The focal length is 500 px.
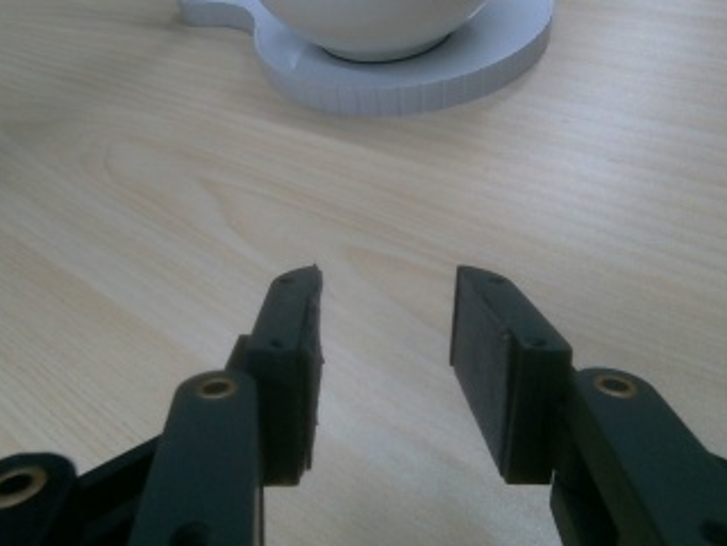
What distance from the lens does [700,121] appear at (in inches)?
8.24

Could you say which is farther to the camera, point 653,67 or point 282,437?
point 653,67

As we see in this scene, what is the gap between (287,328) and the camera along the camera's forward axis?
0.254 ft

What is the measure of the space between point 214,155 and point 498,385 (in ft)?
0.656

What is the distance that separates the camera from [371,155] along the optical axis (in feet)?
0.734

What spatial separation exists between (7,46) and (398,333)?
1.268ft

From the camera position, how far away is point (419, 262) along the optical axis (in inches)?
7.19

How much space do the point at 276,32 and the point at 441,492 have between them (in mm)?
255

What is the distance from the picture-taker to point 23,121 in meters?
0.285

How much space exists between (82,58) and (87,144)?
0.109 metres

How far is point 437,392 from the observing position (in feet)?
0.495

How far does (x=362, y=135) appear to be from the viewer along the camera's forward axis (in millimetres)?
234

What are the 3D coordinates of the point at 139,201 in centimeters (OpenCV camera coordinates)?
(-10.4, -3.3, 22.6)

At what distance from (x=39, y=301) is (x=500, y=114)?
8.48 inches

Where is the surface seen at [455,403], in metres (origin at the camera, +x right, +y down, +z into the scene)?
(0.027, 0.039, 0.148)

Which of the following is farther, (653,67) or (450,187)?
(653,67)

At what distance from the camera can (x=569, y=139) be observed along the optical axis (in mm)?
213

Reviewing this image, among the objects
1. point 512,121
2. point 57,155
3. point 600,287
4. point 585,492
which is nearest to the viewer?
point 585,492

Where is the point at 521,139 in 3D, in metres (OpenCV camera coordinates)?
(0.068, -0.058, 0.217)

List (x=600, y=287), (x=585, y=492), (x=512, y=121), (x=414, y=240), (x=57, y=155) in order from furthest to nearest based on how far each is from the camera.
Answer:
(x=57, y=155), (x=512, y=121), (x=414, y=240), (x=600, y=287), (x=585, y=492)

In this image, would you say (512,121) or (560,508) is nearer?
(560,508)

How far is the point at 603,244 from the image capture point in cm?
17.7

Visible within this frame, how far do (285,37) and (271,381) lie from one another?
0.827 feet
